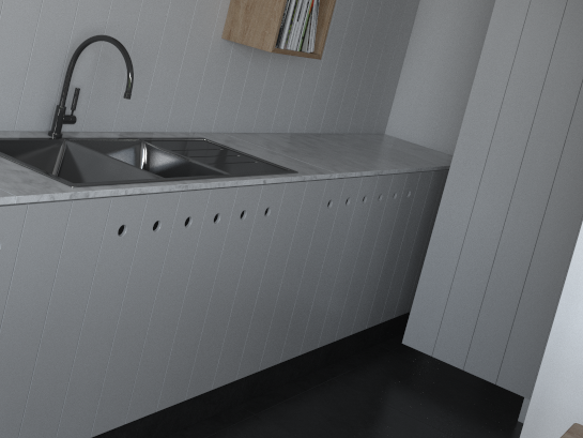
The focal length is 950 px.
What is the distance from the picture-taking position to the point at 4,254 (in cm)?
230

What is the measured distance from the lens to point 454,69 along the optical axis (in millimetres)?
5079

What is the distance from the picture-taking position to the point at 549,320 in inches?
160

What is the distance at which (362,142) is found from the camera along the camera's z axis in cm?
472

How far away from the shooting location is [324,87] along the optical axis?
4.55 metres

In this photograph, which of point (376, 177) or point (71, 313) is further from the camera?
point (376, 177)

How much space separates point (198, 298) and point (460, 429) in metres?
1.40

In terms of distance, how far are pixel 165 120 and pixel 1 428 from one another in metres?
1.43

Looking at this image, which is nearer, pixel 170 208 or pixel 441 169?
pixel 170 208

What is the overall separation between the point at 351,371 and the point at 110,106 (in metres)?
1.67

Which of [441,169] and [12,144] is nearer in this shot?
[12,144]

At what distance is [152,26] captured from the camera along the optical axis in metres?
3.34

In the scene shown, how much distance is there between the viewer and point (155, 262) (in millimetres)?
2846

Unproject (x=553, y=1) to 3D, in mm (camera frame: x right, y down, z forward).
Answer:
(1109, -916, 3929)

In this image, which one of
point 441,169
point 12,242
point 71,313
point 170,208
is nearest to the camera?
point 12,242

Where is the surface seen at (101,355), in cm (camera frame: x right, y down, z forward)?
(-54, 38, 277)

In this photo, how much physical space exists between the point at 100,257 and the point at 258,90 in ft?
5.37

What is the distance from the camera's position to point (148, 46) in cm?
335

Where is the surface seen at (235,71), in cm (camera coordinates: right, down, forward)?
(-23, -61, 387)

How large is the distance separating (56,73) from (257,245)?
0.91 m

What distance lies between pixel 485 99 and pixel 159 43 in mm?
1514

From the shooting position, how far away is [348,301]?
4.17 m

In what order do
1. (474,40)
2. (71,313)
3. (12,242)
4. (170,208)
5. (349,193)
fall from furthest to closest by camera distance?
(474,40) → (349,193) → (170,208) → (71,313) → (12,242)
